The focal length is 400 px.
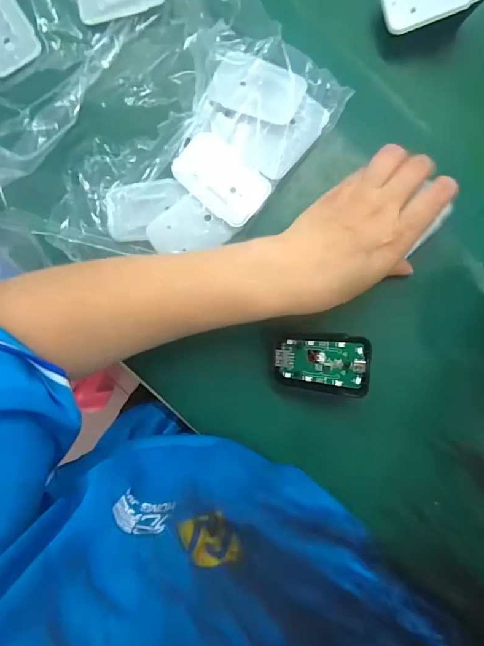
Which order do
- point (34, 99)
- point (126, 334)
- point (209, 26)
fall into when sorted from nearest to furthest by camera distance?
point (126, 334)
point (209, 26)
point (34, 99)

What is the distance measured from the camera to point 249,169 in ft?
0.997

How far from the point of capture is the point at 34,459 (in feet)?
0.698

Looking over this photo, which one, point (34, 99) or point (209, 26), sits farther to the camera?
point (34, 99)

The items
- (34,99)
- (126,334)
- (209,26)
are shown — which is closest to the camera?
(126,334)

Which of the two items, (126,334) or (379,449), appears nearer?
(126,334)

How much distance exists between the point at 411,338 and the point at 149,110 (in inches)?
10.66

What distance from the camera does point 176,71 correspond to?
0.990 ft

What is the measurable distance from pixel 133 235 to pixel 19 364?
0.450ft

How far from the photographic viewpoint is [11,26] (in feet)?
1.019

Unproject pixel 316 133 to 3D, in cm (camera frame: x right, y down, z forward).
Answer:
(5.6, -14.3, 30.3)

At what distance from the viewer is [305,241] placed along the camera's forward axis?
24.9 cm

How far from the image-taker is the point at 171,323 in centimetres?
25.8

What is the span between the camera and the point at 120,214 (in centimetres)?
31.3

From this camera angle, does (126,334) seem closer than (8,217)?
Yes

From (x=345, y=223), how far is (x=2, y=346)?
0.686 feet

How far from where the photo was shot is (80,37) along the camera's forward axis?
0.311 meters

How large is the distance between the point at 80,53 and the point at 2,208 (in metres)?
0.134

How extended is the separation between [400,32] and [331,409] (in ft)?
0.950

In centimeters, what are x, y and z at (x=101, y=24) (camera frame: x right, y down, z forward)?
(-10.8, -22.9, 31.0)

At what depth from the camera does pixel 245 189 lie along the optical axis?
12.00 inches

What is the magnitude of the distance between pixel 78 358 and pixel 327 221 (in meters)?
0.175

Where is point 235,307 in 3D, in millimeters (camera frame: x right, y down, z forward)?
(-4, -10, 254)
